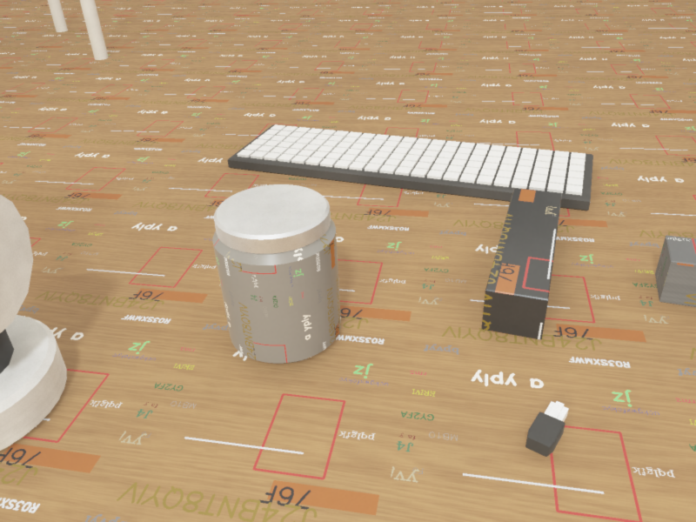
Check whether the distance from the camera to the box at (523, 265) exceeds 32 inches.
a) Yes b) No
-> b
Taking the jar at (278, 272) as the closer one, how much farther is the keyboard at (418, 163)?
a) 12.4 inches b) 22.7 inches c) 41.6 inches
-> a
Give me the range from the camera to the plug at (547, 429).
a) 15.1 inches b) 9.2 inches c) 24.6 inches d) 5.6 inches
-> a
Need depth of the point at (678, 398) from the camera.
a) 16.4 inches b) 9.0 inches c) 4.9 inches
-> a
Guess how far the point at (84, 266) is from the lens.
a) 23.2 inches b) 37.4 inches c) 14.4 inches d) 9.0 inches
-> a
